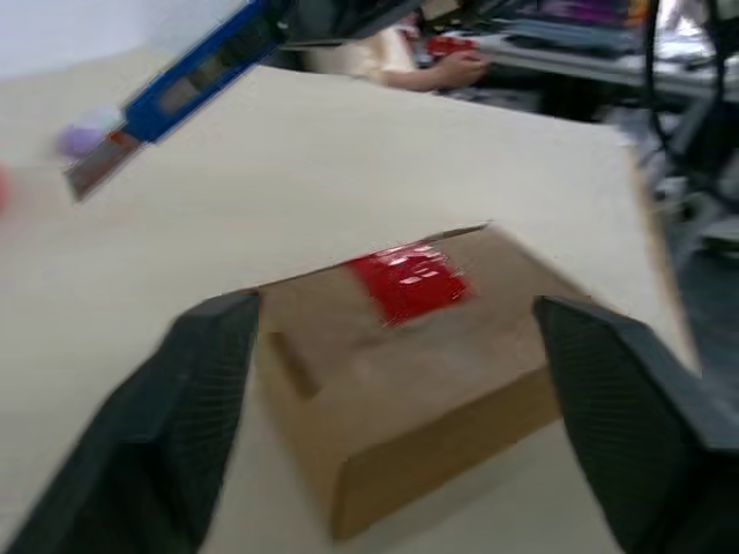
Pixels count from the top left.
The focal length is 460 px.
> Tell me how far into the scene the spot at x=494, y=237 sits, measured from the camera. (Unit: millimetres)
228
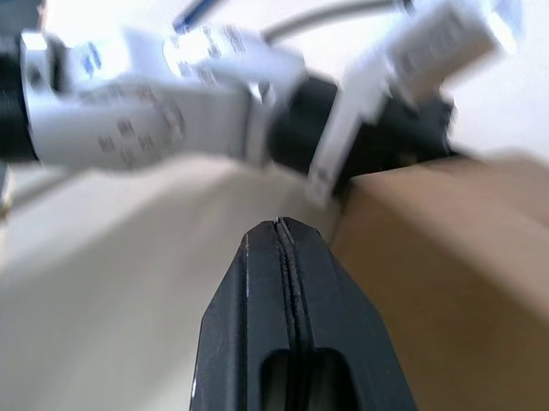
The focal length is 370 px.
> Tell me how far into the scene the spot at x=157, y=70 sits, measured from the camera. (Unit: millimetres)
148
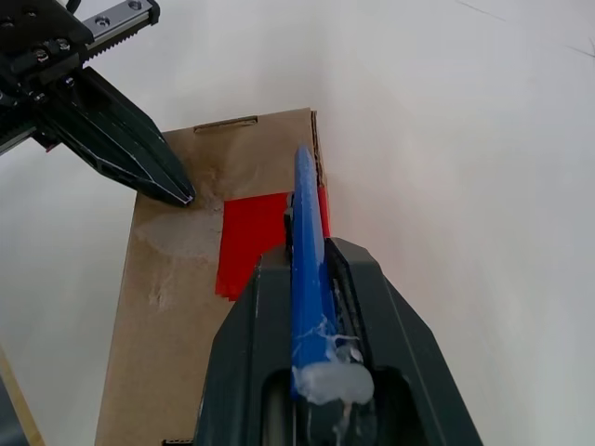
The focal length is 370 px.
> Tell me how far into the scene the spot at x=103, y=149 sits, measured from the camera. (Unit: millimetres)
155
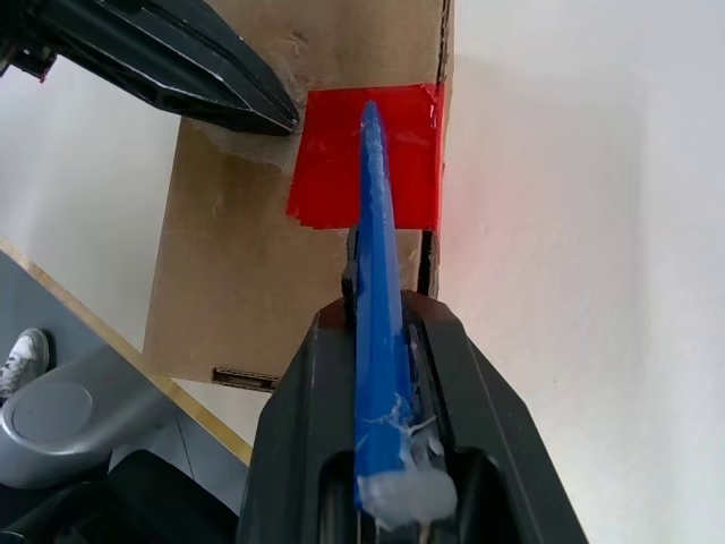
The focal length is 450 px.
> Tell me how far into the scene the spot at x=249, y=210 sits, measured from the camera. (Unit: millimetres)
150
